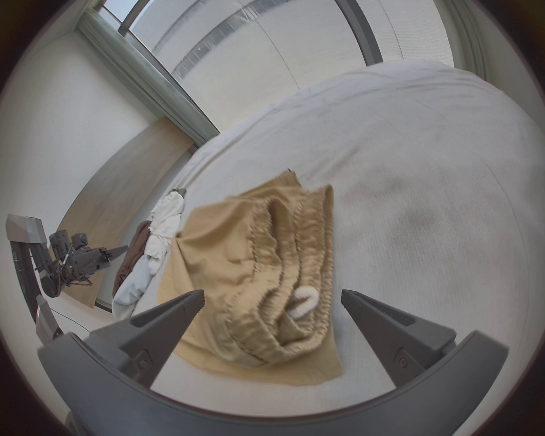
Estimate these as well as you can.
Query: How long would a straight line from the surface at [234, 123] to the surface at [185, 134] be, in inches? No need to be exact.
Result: 19 in
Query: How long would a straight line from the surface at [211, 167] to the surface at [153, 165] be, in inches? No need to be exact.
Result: 30 in
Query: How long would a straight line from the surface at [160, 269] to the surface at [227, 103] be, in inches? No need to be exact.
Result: 51 in
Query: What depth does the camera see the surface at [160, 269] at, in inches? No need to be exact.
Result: 13 in
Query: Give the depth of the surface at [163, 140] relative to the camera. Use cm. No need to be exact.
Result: 96 cm
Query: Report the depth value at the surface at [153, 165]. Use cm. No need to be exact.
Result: 88 cm
